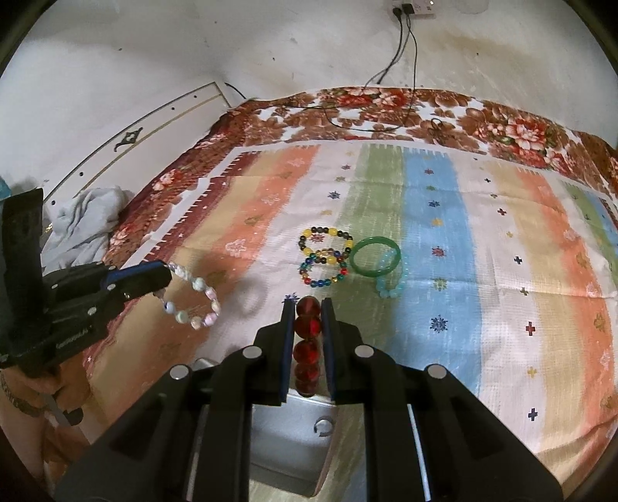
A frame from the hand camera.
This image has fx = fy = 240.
Which of point (319, 131) or point (256, 71) is the shorter distance from the camera?
point (319, 131)
Is point (274, 83) farther from the camera than point (346, 347), or is it the other way around?
point (274, 83)
Estimate the distance between the camera and point (442, 194). I need it in centimetres.
39.7
camera to point (251, 125) distance pls
I need it in centimetres.
82.3
So is point (303, 52) further from the camera than 130 cm, would you say? Return a boolean.
False
